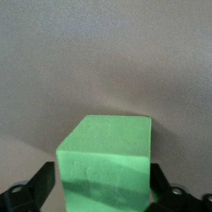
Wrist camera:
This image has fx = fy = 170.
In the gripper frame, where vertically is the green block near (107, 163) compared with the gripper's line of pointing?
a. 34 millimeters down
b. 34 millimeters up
b
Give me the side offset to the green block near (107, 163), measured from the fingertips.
7 millimeters to the right
